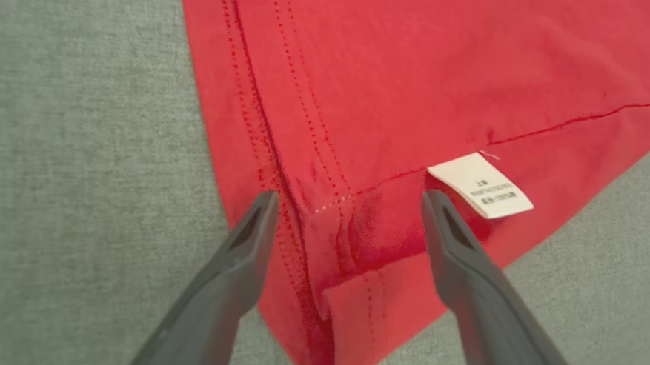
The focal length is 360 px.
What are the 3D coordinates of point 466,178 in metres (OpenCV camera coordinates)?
(0.050, -0.001, 0.127)

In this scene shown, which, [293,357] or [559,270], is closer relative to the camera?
[293,357]

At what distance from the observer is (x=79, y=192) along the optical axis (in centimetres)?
9.1

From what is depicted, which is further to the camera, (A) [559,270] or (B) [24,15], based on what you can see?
(A) [559,270]

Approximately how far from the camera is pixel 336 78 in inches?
4.83

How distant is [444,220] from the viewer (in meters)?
0.088

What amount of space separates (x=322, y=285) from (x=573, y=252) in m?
0.125

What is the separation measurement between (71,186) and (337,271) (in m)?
0.075

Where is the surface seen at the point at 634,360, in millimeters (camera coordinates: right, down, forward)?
(159, 92, 176)

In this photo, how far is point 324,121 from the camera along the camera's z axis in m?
0.118

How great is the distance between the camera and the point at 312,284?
11.2cm

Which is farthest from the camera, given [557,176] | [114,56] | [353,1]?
[557,176]

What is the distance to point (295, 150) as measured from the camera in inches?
4.39

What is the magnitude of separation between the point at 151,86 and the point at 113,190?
3.0cm

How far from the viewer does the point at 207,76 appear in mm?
104

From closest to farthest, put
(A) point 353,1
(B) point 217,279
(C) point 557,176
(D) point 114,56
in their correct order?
(B) point 217,279 → (D) point 114,56 → (A) point 353,1 → (C) point 557,176

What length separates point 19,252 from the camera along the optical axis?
0.278 feet

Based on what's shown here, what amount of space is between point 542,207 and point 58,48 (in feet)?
0.580

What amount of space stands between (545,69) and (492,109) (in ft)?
0.136

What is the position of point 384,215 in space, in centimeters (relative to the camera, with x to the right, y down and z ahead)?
(2.0, 1.1, 12.1)

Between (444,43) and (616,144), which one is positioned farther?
(616,144)

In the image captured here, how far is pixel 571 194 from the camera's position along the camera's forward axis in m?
0.159

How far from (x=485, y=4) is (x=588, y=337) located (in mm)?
160
